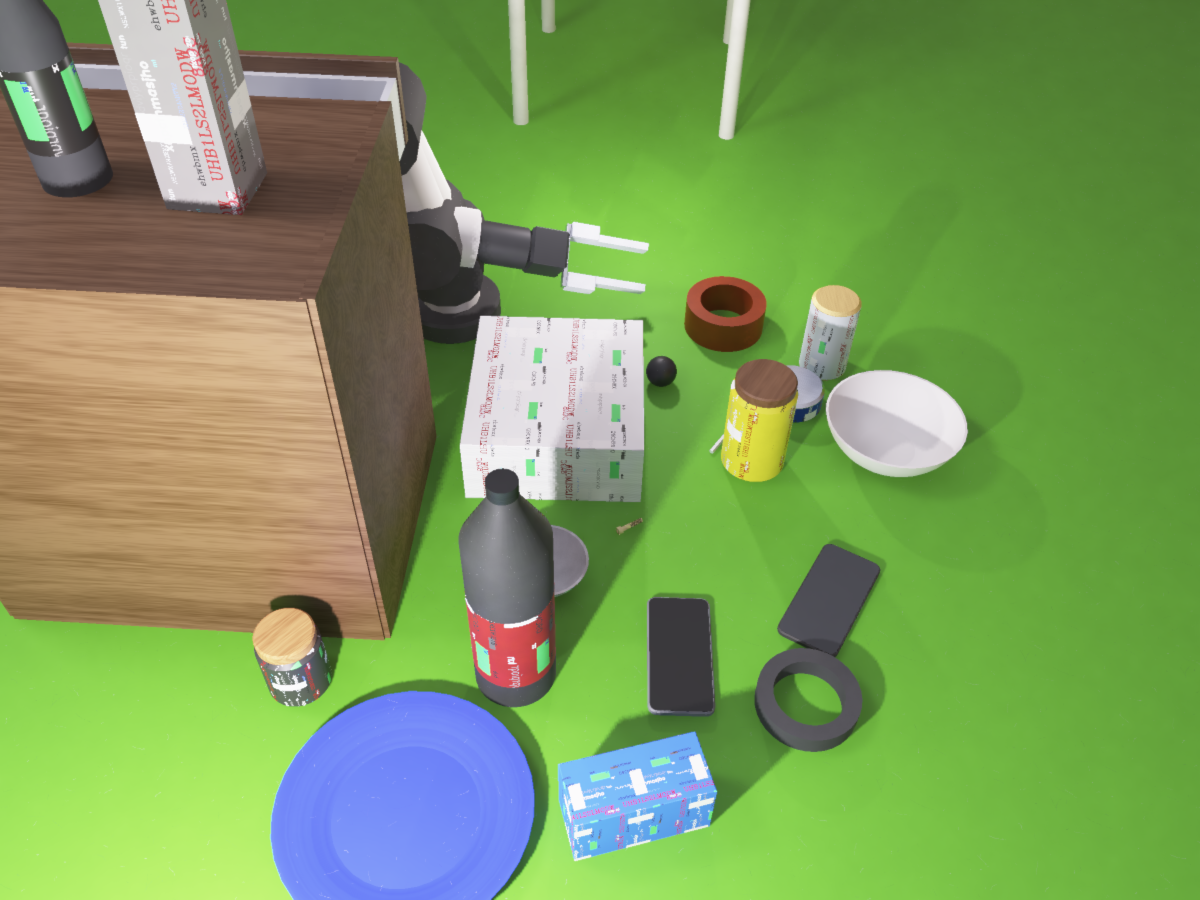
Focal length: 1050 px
Of the two, the spot at [31, 615] and the spot at [166, 435], the one nearest the camera is the spot at [166, 435].
Of the two, the spot at [684, 349] and the box at pixel [635, 795], the one nearest the camera is the box at pixel [635, 795].
Of the two, the spot at [538, 301] and the jar at pixel [292, 657], the one nearest the camera is the jar at pixel [292, 657].
Of the two, the spot at [273, 847] and the spot at [652, 353], the one nearest the camera is the spot at [273, 847].
From where the picture was taken, the spot at [290, 446] is about 94.9 centimeters away.
Measured point to point, the jar at pixel [292, 657] and the spot at [273, 847] are 17.7 centimeters apart.
